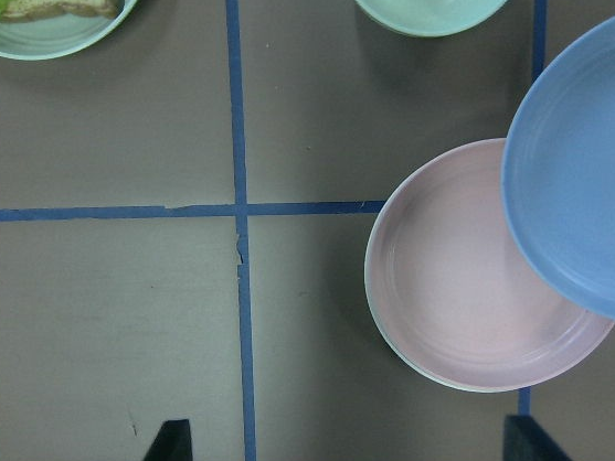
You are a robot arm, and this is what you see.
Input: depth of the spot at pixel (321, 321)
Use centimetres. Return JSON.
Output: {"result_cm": 43.8}
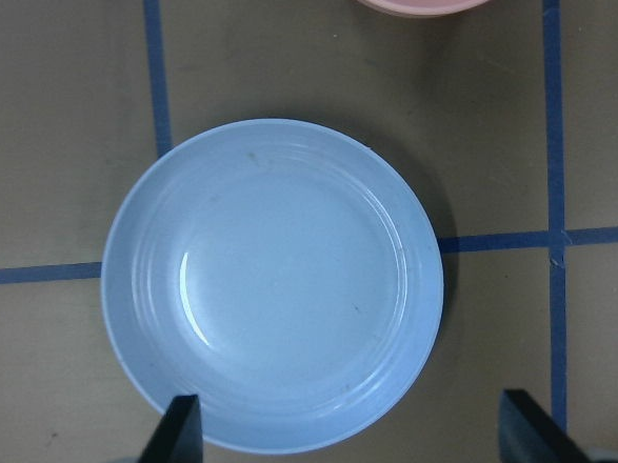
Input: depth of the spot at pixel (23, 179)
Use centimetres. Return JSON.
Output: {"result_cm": 30.8}
